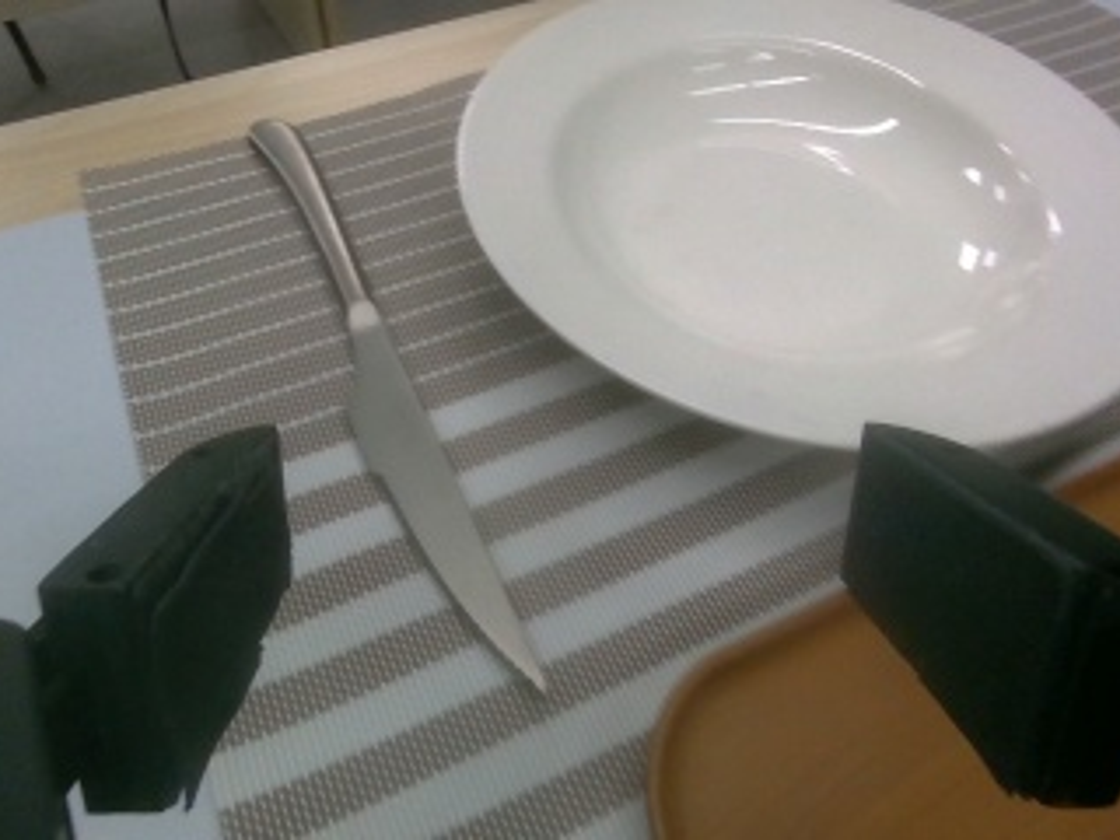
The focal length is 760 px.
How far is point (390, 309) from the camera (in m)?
0.241
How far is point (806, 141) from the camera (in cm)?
27.6
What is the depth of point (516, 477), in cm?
20.7
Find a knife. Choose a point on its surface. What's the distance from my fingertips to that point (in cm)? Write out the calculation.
Where the fingertips would meet: at (558, 470), depth ~ 11.4 cm
Knife: at (390, 397), depth ~ 21.9 cm
Forward = object depth - fingertip depth = 21.9 - 11.4 = 10.5 cm
Right of the fingertips ~ -3.9 cm
Down from the fingertips ~ -1.4 cm
Total distance = sqrt(forward**2 + right**2 + down**2) = sqrt(10.5**2 + (-3.9)**2 + (-1.4)**2) = 11.3 cm
